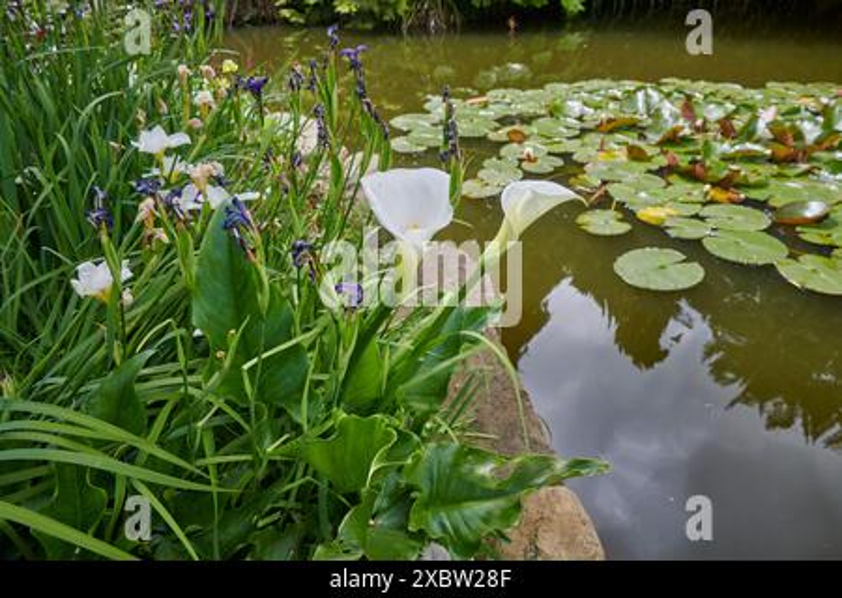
the broad green leaf at (478, 490) distance to camera - 1.1 metres.
straight-line distance the stone at water edge at (552, 529) to the white calla lily flower at (410, 212) - 0.6 metres.
camera-to-lily pad at (659, 270) distance - 2.3 metres.
camera depth of the white calla lily flower at (410, 212) - 1.0 metres.
the stone at water edge at (552, 529) z-depth - 1.4 metres.
bigger in real life the white calla lily flower at (410, 212) or the lily pad at (659, 270) - The lily pad.
